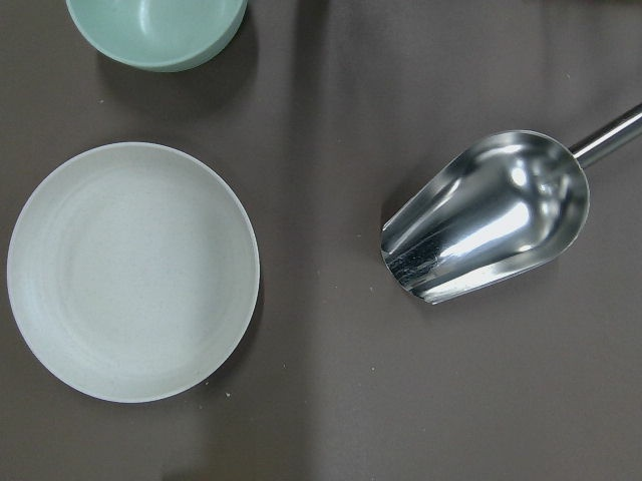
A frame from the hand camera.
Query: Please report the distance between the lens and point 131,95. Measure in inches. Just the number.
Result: 15.1
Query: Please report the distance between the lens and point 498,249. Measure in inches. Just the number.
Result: 13.3
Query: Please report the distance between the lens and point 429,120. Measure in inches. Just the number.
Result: 14.4
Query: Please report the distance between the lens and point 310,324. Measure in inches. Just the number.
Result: 14.5
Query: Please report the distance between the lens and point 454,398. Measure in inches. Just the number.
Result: 14.1
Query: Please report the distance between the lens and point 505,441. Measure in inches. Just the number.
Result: 13.9
